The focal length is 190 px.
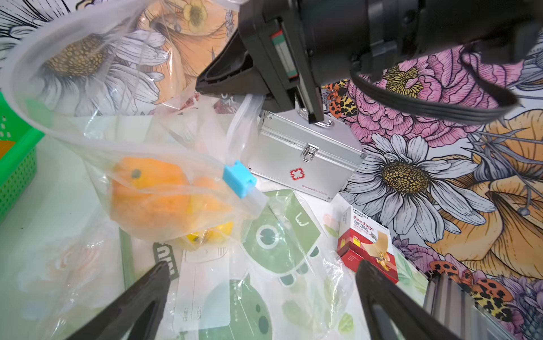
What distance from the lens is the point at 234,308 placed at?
272mm

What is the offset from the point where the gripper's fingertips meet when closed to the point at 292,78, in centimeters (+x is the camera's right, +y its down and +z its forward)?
(1.7, -10.3, 2.9)

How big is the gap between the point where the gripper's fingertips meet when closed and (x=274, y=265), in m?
0.270

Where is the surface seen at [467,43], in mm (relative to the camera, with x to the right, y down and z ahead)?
(112, -63, 105)

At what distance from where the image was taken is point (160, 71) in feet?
1.560

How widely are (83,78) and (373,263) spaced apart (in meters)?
0.679

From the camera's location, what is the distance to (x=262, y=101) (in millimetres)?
147

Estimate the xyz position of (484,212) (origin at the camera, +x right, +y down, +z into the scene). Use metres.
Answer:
(0.490, 0.101, 0.428)

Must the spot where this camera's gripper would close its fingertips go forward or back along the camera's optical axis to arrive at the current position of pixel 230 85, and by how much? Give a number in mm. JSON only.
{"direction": "forward", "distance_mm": 54}

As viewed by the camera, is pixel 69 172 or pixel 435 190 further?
pixel 435 190

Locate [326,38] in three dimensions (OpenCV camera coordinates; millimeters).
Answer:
(35, -69, 112)

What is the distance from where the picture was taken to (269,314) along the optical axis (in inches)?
11.12

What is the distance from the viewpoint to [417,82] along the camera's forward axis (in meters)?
0.467

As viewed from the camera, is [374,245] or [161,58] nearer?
[374,245]

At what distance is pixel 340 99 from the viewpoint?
0.605 metres

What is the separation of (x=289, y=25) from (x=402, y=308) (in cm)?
11.9

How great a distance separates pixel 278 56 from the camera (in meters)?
0.108

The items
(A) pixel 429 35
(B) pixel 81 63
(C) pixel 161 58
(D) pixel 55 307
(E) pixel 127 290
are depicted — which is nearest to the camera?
(E) pixel 127 290

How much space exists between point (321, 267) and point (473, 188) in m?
0.405

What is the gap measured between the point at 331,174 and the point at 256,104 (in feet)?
1.231

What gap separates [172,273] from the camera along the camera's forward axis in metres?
0.275

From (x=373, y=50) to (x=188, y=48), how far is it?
50.4 centimetres

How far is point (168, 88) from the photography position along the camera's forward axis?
51.3 cm

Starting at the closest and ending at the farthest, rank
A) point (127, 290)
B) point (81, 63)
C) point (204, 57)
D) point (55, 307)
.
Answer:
point (127, 290)
point (55, 307)
point (81, 63)
point (204, 57)

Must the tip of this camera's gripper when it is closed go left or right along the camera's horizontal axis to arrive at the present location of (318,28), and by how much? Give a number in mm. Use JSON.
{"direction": "right", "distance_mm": 30}

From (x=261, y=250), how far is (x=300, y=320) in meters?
0.114

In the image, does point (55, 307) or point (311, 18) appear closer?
point (311, 18)
